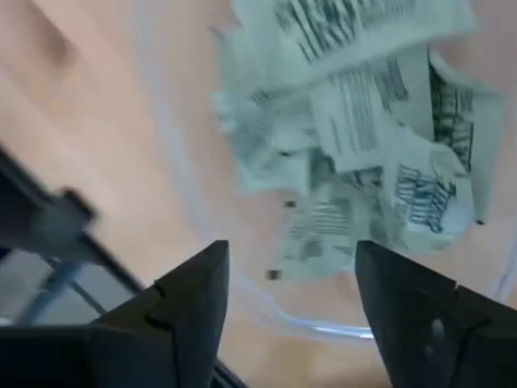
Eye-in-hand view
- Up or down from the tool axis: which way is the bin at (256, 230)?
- Down.
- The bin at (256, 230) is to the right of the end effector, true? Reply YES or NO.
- NO.
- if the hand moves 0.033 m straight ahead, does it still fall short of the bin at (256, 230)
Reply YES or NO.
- YES.
